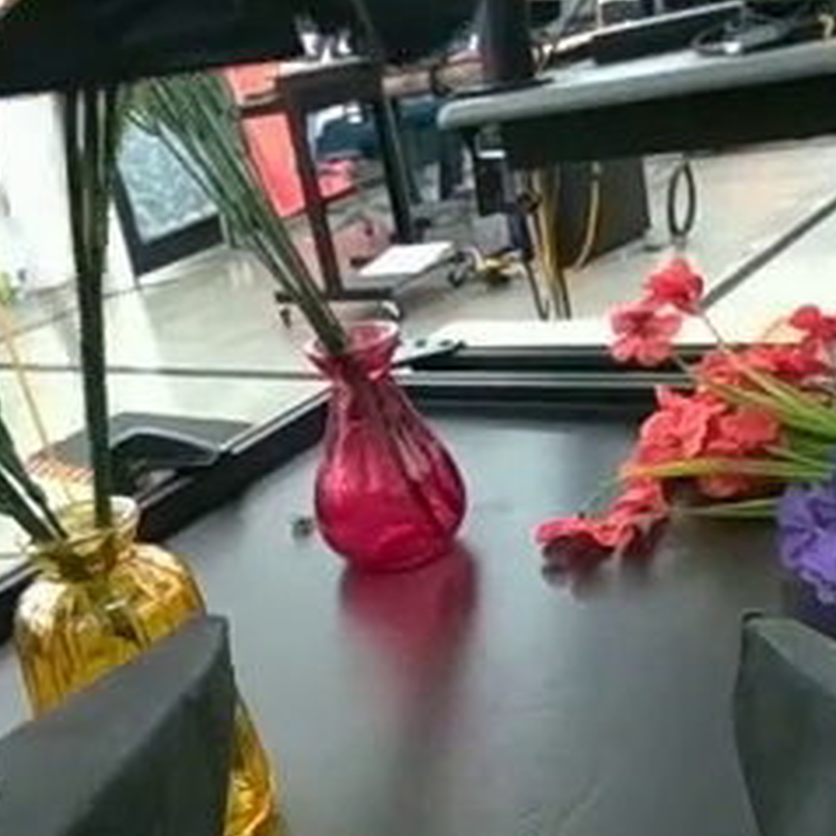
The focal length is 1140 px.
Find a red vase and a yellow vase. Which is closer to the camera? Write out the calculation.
Red vase: pixel (386, 491), depth ~ 49.4 cm
Yellow vase: pixel (113, 596), depth ~ 32.1 cm
Comparison: 32.1 < 49.4
Closer: yellow vase
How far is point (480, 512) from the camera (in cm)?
54.5
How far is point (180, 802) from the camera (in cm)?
8.5
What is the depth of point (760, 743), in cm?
9.9
